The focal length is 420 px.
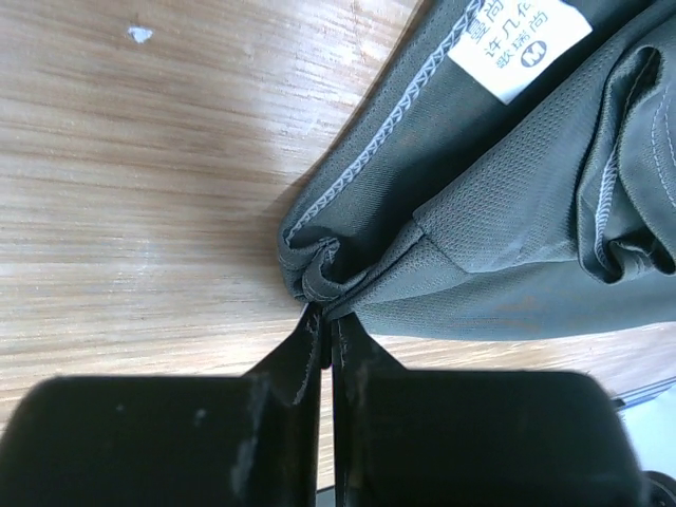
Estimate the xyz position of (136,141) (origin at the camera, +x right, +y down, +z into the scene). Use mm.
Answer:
(-43, -24, 87)

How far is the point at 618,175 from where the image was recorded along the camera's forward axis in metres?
0.144

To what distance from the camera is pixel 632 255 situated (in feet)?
0.572

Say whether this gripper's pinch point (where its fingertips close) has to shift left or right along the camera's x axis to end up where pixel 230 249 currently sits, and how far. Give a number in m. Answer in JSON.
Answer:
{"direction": "left", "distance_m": 0.027}

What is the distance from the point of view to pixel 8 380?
119mm

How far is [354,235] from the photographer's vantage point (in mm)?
131

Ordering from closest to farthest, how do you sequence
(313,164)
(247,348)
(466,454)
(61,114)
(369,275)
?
(466,454) → (61,114) → (313,164) → (369,275) → (247,348)

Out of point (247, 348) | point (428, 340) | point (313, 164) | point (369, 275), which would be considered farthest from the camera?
point (428, 340)

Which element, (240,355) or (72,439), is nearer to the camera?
(72,439)

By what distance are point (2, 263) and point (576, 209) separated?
17.5 cm

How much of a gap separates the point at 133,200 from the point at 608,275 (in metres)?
0.186

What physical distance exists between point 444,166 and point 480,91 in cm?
2.3

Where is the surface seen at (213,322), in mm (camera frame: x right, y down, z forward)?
(-41, 22, 136)

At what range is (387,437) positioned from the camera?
3.1 cm

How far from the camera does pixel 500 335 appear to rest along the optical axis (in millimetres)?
211

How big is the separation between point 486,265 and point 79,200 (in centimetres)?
12.4

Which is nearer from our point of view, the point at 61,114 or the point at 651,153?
the point at 61,114

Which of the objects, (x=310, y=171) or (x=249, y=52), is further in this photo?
(x=310, y=171)

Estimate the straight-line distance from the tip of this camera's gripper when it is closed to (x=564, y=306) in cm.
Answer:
13.8

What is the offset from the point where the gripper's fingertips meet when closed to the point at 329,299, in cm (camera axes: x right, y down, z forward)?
(0.0, -0.4, -1.5)

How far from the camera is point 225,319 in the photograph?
0.138m

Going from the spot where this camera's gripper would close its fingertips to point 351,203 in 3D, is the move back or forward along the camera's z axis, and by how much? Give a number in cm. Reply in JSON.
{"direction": "back", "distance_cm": 2.8}

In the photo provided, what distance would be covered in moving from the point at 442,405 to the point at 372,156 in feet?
0.295

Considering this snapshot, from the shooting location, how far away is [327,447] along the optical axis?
9.1 centimetres

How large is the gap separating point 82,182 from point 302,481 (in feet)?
0.247

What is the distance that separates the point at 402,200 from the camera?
128mm

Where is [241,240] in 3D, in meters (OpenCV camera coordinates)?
(-0.028, -0.004, 0.117)
